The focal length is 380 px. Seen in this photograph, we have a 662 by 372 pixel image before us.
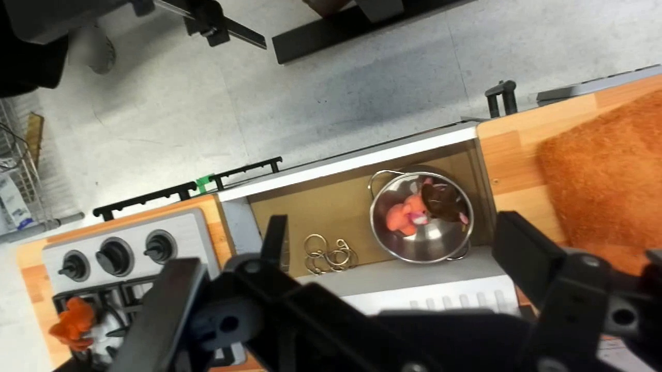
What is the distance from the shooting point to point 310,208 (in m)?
0.551

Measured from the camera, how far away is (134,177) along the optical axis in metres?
1.237

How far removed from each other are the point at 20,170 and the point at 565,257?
1603 millimetres

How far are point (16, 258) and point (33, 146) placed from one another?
92.0cm

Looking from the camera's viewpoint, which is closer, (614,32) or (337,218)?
(337,218)

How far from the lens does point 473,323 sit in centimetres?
9.2

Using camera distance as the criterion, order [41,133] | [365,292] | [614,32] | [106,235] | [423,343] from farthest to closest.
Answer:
[41,133]
[614,32]
[106,235]
[365,292]
[423,343]

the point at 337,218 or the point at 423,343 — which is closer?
the point at 423,343

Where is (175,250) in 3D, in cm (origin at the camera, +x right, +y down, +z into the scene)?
(-20.5, 8.6, 50.3)

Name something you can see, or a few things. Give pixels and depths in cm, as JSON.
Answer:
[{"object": "stove", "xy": [139, 271], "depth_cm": 52.2}, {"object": "pot", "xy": [434, 244], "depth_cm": 48.8}]

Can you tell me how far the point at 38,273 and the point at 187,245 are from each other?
0.295 metres

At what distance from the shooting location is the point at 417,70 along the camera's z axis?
935 mm

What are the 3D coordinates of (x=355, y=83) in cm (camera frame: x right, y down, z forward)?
(6.6, -26.5, 98.0)

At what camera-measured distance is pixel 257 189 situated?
48.3cm

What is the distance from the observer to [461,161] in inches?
18.81

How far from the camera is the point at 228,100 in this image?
1.089 metres

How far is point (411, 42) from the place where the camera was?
0.928 metres

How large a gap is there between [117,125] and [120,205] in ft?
2.570
